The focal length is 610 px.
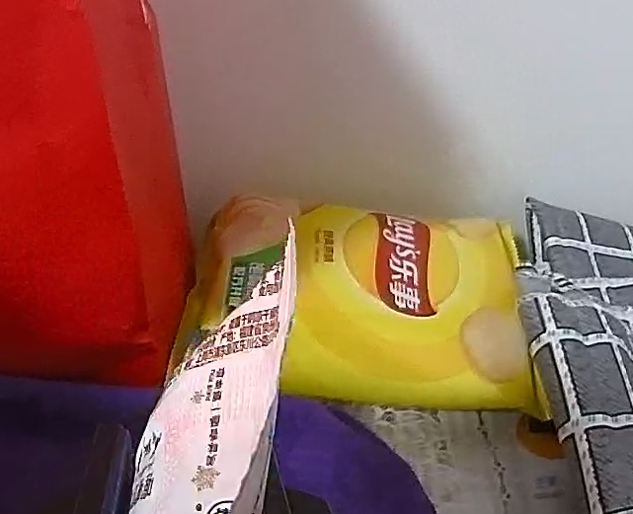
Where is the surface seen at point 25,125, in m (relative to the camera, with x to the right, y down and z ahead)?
(-0.085, -0.041, 0.164)

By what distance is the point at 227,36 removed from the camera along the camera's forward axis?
0.288 metres

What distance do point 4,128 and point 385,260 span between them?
186 millimetres

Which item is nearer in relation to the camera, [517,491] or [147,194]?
[147,194]

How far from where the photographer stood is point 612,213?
0.381 m

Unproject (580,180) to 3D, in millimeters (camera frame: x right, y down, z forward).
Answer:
(171, -49, 362)

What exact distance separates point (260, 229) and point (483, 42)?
0.513 feet

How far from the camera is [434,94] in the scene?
32.0 centimetres

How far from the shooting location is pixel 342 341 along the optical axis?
0.267 metres

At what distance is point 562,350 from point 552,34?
0.558 ft

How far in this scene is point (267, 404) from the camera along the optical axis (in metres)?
0.081

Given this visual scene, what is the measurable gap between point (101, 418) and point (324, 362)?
0.328 feet

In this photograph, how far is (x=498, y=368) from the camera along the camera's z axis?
27.7cm

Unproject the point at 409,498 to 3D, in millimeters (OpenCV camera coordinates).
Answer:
(40, 95, 228)

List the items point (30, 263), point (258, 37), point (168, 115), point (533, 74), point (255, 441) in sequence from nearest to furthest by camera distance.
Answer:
point (255, 441) → point (30, 263) → point (168, 115) → point (258, 37) → point (533, 74)

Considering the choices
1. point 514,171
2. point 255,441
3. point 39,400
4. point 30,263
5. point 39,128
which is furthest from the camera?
point 514,171

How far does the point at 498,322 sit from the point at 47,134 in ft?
0.716

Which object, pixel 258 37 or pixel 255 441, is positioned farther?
pixel 258 37

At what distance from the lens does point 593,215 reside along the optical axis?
357mm

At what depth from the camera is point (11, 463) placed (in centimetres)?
23.9

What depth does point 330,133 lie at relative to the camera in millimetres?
329

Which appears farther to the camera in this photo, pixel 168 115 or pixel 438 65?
pixel 438 65

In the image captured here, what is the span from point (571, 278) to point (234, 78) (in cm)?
20.9
